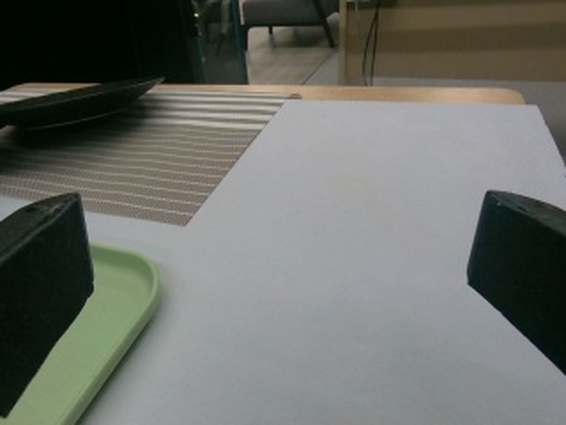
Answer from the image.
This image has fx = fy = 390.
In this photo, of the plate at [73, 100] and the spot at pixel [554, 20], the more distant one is the spot at pixel [554, 20].
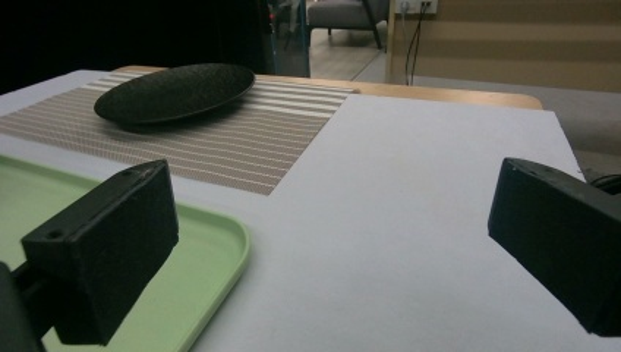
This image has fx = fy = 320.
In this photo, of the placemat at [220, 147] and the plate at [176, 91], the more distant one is the plate.
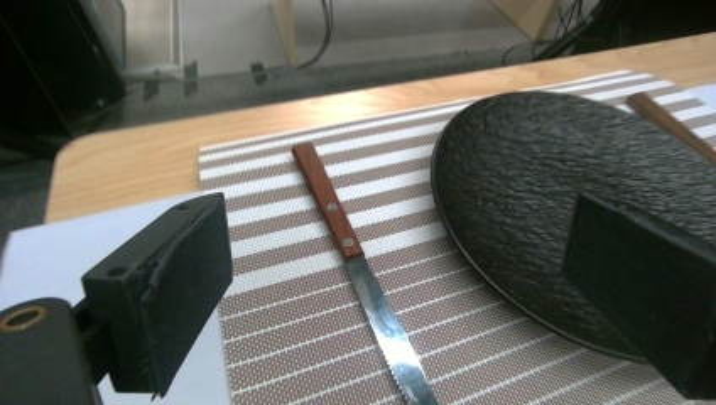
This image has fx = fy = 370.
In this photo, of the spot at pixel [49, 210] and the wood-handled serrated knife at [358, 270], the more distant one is the spot at pixel [49, 210].
